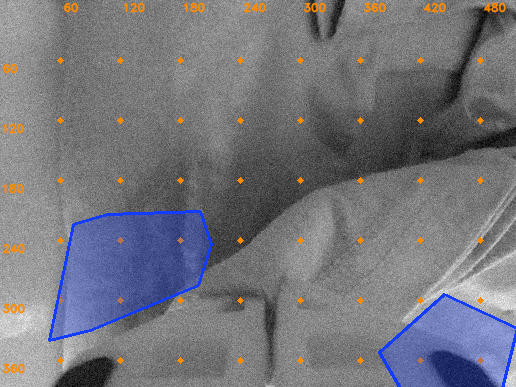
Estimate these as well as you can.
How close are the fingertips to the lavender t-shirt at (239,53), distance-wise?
2.9 inches

